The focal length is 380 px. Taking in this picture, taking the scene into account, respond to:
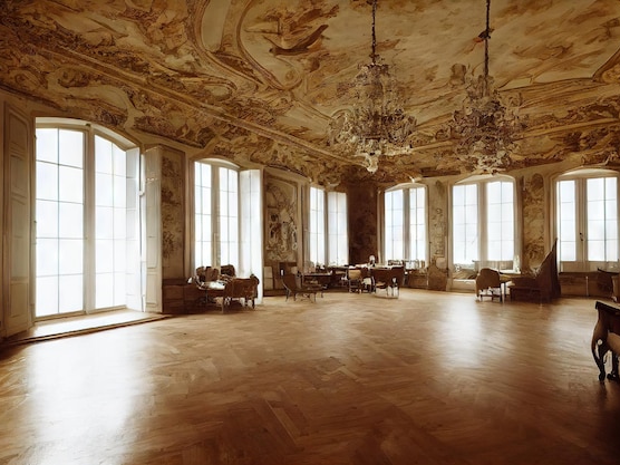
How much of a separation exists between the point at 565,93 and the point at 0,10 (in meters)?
10.4

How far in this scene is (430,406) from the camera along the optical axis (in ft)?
11.6

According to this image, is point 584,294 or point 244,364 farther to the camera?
point 584,294

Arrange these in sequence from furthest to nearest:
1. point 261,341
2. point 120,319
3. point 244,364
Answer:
point 120,319, point 261,341, point 244,364

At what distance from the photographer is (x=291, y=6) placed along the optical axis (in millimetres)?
5328

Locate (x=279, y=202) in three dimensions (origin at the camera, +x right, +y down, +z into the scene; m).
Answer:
(-1.00, -0.98, 12.46)

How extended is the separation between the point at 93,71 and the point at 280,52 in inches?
134

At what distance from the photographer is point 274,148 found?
38.1ft

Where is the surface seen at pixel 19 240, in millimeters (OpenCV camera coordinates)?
(-4953, 132, 6450)

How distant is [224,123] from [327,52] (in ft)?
12.8

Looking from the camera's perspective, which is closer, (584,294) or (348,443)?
(348,443)

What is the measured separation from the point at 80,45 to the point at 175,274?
16.4ft

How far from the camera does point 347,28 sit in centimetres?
593

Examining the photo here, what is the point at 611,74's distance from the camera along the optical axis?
7.55m

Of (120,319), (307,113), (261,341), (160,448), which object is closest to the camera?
(160,448)

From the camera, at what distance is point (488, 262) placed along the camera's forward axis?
13.2 meters

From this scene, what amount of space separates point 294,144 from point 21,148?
7.06 m

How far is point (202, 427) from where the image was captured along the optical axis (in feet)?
10.2

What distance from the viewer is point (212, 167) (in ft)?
34.8

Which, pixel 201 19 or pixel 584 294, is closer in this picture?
pixel 201 19

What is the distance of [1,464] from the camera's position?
2571 mm

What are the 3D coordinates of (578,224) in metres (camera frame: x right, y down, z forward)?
(8.30, -0.24, 11.98)

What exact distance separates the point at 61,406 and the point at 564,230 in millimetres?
13576
